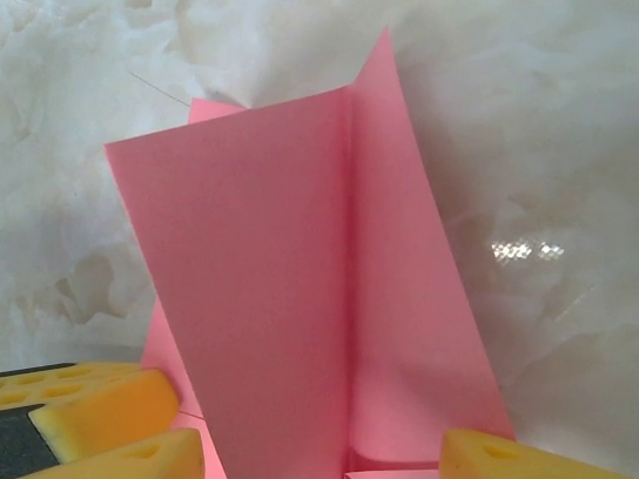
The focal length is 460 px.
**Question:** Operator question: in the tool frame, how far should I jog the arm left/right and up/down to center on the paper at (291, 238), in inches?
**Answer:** Go 0.3 inches left and 1.3 inches up.

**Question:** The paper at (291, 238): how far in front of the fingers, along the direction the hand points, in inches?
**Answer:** Around 1.3 inches forward.

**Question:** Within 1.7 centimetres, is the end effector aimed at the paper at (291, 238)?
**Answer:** no

